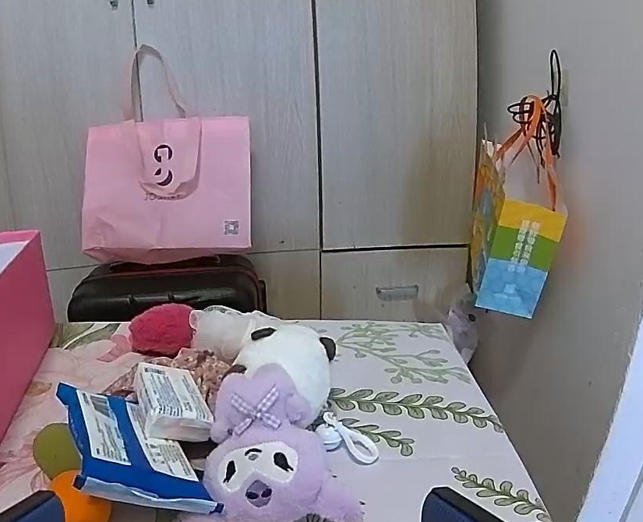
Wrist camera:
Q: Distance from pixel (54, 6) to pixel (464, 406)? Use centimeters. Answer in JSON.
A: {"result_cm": 105.8}
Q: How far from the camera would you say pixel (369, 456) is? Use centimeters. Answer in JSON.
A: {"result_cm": 37.5}
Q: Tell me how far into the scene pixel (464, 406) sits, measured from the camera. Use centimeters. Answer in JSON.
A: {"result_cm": 44.8}
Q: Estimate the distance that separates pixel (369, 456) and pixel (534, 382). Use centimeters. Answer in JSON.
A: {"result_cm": 70.8}
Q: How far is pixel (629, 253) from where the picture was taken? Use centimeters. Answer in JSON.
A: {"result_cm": 69.4}
